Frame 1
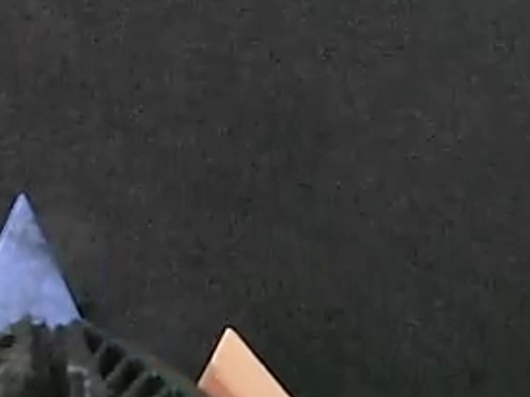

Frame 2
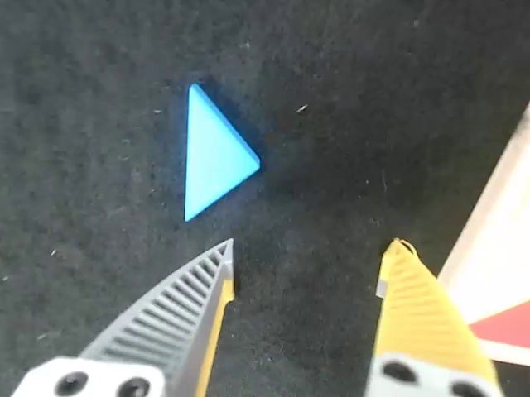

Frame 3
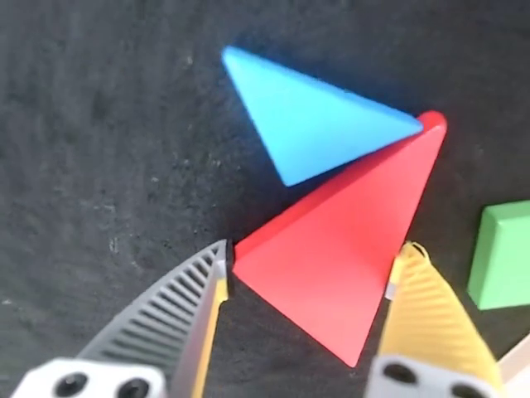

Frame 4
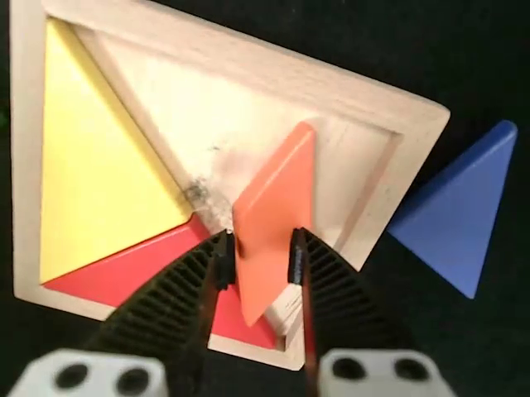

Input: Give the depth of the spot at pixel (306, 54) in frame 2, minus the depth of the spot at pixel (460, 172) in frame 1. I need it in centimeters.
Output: -10.7 centimetres
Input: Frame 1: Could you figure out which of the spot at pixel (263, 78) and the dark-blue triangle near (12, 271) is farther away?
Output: The spot at pixel (263, 78)
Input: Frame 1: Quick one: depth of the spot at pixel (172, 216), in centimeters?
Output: Approximately 20.2 centimetres
